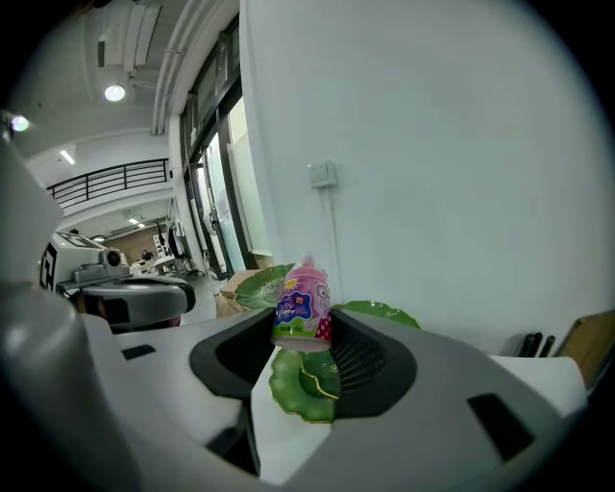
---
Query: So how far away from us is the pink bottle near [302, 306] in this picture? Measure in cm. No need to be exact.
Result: ~9 centimeters
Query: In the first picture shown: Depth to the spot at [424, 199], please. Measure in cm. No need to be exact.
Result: ~32 centimeters
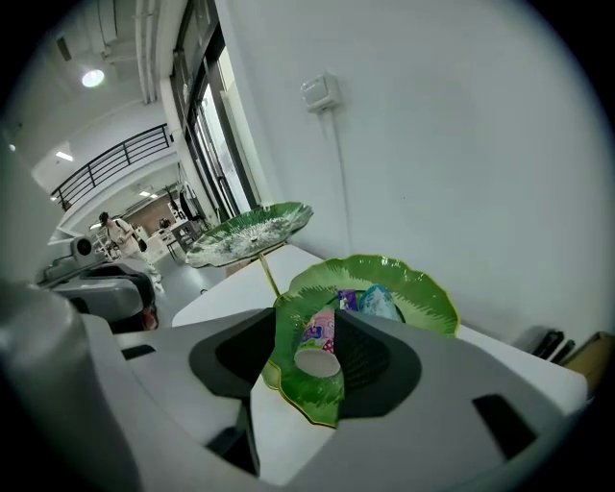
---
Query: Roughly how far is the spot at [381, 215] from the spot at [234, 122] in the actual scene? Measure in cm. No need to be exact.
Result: ~162 centimeters
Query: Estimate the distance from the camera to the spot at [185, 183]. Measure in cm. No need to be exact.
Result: ~290 centimeters
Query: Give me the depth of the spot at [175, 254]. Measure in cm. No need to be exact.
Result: ~317 centimeters
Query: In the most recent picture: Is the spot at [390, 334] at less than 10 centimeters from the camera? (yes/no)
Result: Yes
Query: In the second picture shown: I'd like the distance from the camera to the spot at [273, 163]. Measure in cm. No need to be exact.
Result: ~55 centimeters
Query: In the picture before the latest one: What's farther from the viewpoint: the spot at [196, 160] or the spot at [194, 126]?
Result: The spot at [196, 160]
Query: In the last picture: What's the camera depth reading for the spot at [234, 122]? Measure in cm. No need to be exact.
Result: ~112 centimeters
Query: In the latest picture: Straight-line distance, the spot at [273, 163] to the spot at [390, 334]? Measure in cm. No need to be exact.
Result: ~64 centimeters
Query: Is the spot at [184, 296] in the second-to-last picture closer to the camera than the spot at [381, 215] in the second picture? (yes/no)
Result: Yes
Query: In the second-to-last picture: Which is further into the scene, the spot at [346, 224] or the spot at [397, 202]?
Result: The spot at [346, 224]
